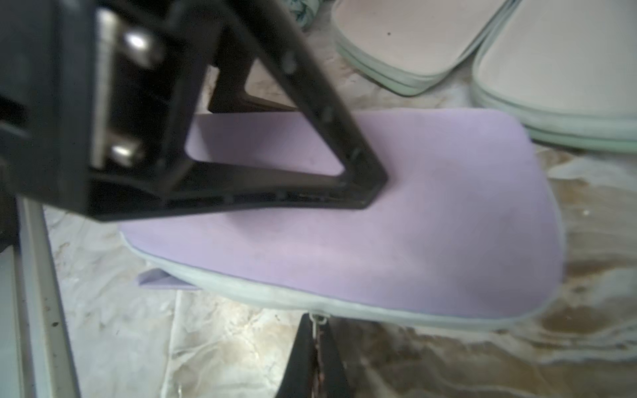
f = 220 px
How far from the camera would you say pixel (498, 108) is in cm? Return JSON.
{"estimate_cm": 12.4}
How far apart, point to point, are pixel (291, 364) and pixel (239, 334) in cm? Return JSON.
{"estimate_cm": 5.9}
Pixel (63, 204) is how far from the camera in cm? Return JSON.
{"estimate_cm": 4.6}
